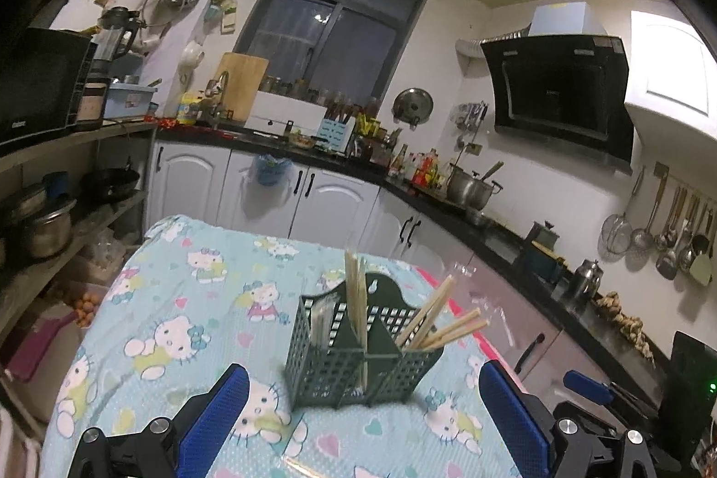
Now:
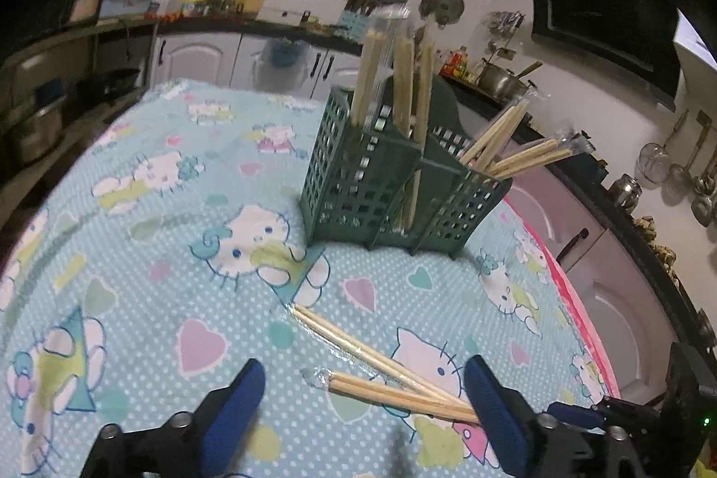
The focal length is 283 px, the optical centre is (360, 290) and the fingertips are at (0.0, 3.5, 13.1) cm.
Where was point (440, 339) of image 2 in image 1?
[385, 471]
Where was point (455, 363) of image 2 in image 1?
out of view
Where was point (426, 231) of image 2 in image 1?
[377, 392]
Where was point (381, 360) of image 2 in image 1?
out of view
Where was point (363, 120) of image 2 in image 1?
[320, 344]
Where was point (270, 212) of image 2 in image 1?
[264, 385]
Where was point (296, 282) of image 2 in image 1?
[285, 440]
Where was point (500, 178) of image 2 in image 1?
[432, 349]
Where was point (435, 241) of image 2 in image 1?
[388, 395]
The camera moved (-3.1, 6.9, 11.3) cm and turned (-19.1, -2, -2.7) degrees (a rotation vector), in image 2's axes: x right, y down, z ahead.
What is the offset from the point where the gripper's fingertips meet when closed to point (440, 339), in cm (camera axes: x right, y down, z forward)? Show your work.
In image 1: (385, 471)
Lens distortion: significant, but it mostly cancels in the depth
Without the rotation = (385, 471) rotated by (19.1, 2, 2.7) degrees = (386, 359)
Parallax in x = 386 − 440 = -54 px
Pixels from centre = 386 − 360 = 26 px
Depth = (focal length × move right − pixels from centre × move ahead) ÷ parallax = (283 × (-3.1) − 26 × 11.3) ÷ (-54) = (-877.3 − 293.8) ÷ (-54) = -1171.1 ÷ (-54) = 21.7 cm
Right of the camera ≈ 6.4 cm
Down from the camera ≈ 3.9 cm
From the fingertips = (right, down, depth) − fingertips = (6.4, 3.9, 21.7) − (0.0, 3.5, 13.1) = (6.4, 0.4, 8.6) cm
Between the fingers? no
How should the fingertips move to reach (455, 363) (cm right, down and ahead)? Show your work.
In image 1: out of view, so can't triangulate
Estimated depth ≈ 20.8 cm
Right of the camera ≈ 7.5 cm
Down from the camera ≈ 5.7 cm
From the fingertips = (right, down, depth) − fingertips = (7.5, 5.7, 20.8) − (0.0, 3.5, 13.1) = (7.5, 2.2, 7.7) cm
Between the fingers? no
